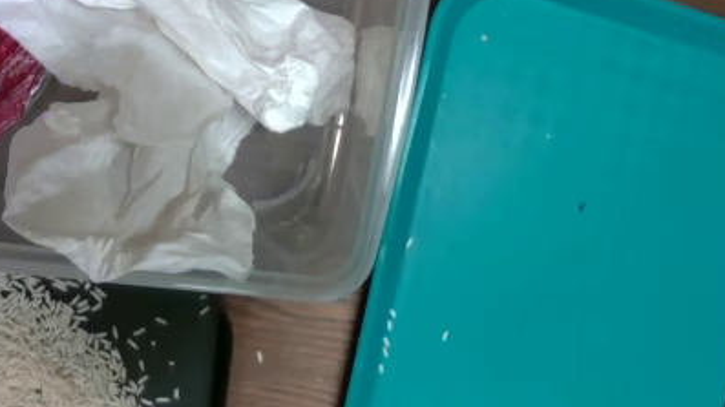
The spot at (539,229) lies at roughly 12.8 in from the camera.
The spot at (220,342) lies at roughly 12.4 in from the camera.
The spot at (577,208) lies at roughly 12.8 in from the camera.
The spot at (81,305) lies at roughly 12.0 in from the camera.
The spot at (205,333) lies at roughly 12.3 in from the camera.
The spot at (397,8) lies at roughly 8.4 in from the camera.
